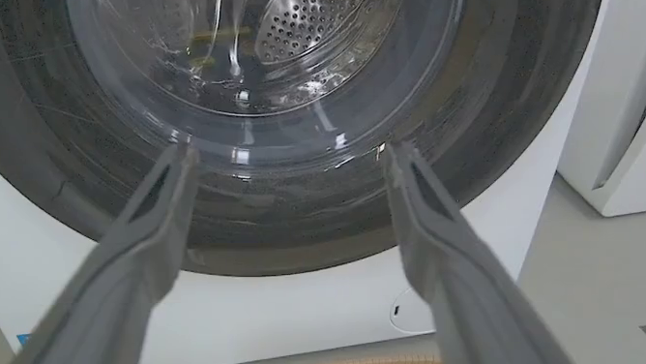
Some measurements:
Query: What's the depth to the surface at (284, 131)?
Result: 17.9 inches
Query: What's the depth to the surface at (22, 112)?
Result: 13.3 inches
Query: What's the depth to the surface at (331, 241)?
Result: 18.1 inches
